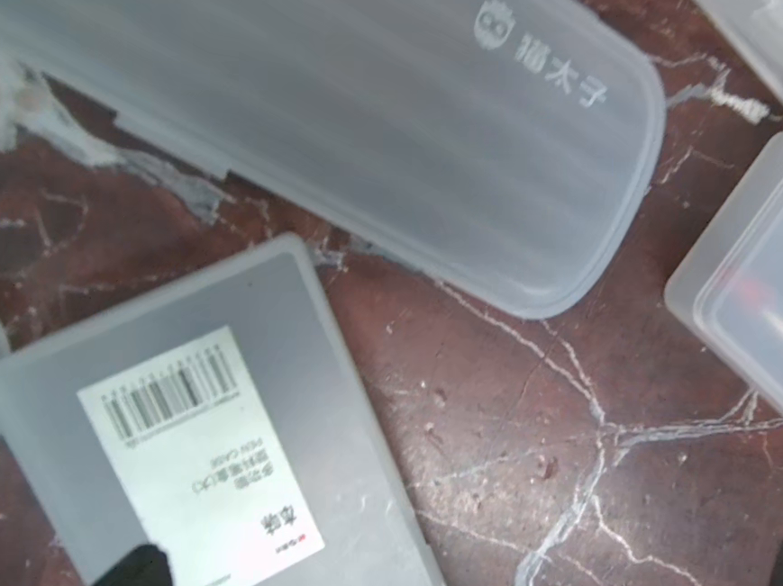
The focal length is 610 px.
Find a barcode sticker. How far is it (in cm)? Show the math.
Location: (259, 482)
Edges: (151, 357), (262, 580)
Apparent size = √((262 - 151)² + (580 - 357)²) = 249 px
True size ≈ 5.8 cm
Depth = focal length · true size / apparent size = 610 · 5.8 / 249 = 14.2 cm
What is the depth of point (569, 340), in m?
0.182
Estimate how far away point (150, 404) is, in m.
0.135
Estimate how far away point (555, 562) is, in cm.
18.9
